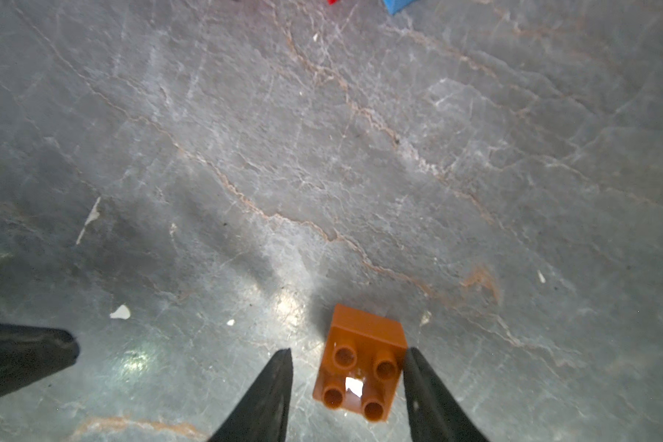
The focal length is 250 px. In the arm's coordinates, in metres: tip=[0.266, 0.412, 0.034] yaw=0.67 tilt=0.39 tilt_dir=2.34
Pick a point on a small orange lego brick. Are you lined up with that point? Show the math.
Small orange lego brick: pixel (361, 367)
Going straight down, the gripper lands at: (348, 361)
Gap right in the picture ≈ 0.005 m
Gap up in the picture ≈ -0.003 m
Picture right, in the arm's axes = (cos(yaw), sin(yaw)) = (cos(0.67), sin(0.67)) = (0.784, 0.621)
Picture up, in the arm's axes = (-sin(yaw), cos(yaw)) = (-0.621, 0.784)
Move = gap right × picture right + gap up × picture up = 0.005 × (0.784, 0.621) + (-0.003) × (-0.621, 0.784) = (0.006, 0.001) m
Goal = tip + move = (0.266, 0.412) + (0.006, 0.001) = (0.272, 0.413) m
Length of the move = √(0.006² + 0.001²) = 0.006 m
Lined up (within 0.02 m)? 0.006 < 0.02, so yes
